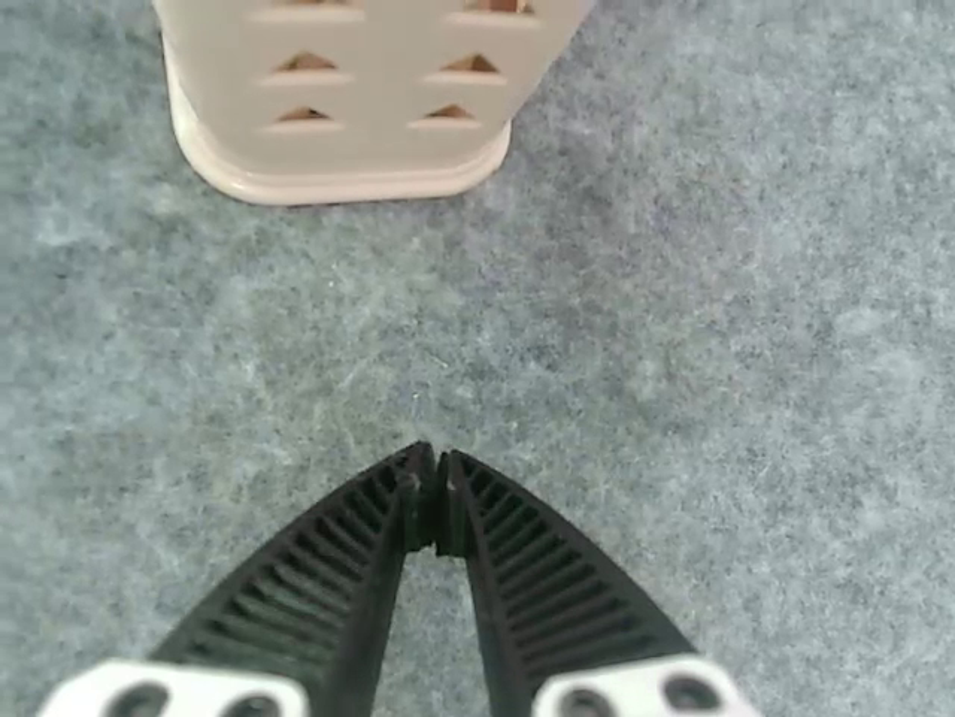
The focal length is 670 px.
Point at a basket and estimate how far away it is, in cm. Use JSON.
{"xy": [343, 105], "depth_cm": 11.7}
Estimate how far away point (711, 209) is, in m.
0.174
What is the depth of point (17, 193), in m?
0.129
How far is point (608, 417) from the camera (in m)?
0.156
